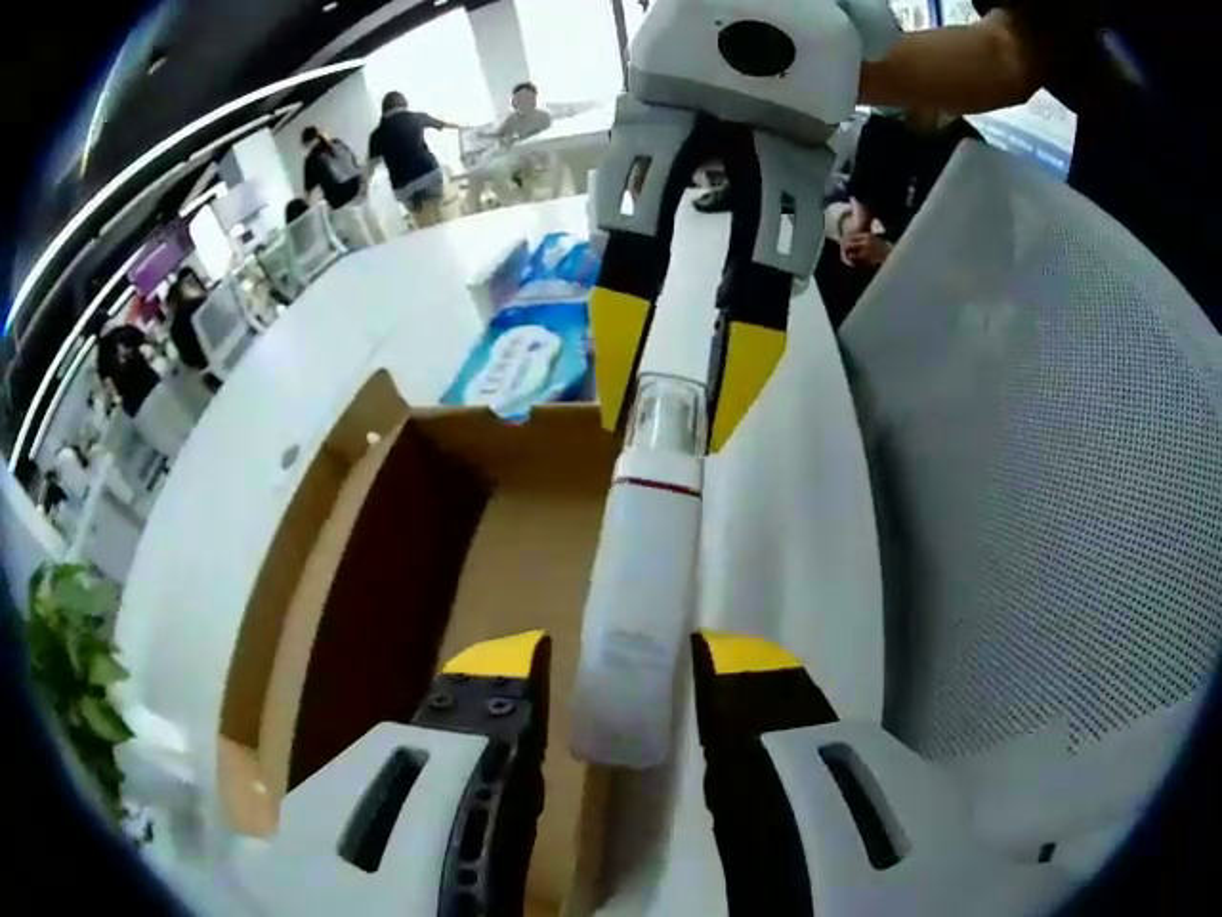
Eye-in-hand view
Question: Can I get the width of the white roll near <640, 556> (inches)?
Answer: Around 1.1 inches, I'd say.

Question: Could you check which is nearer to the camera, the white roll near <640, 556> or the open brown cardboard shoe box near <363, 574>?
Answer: The white roll sits closer.

